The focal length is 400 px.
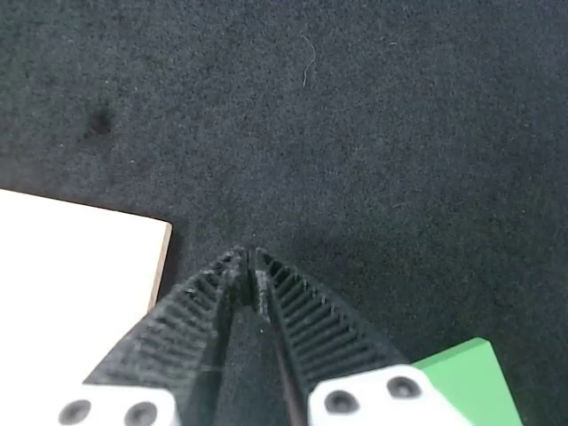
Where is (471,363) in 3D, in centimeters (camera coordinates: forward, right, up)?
(14.1, 6.7, -5.5)

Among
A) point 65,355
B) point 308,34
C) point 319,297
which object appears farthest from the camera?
point 308,34

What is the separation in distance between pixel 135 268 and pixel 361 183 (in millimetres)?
91

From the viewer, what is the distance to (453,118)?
0.16 meters

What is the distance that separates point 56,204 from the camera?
0.15 meters

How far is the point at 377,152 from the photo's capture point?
160 millimetres

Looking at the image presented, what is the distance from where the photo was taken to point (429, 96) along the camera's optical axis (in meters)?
0.17

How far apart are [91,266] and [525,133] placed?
177 millimetres

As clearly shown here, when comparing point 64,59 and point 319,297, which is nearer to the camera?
point 319,297

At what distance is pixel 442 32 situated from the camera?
0.17 m

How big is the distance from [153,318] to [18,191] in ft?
0.29

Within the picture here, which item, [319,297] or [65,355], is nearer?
[319,297]

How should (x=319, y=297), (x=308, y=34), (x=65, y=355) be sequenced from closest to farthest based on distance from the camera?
(x=319, y=297) → (x=65, y=355) → (x=308, y=34)

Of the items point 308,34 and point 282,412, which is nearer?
point 282,412

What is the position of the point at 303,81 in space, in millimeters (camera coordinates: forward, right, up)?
(162, 10, 51)

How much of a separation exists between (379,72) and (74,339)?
15.3 cm

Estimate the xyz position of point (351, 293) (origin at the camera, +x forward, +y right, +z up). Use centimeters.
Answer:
(15.2, 2.7, -3.3)

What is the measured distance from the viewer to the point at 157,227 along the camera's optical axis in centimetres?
14.9

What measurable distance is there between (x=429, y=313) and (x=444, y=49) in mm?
108

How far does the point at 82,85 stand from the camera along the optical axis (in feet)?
0.51

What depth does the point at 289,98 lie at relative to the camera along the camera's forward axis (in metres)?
0.16

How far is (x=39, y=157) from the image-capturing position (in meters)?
0.15

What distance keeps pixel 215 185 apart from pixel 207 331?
7.2 centimetres
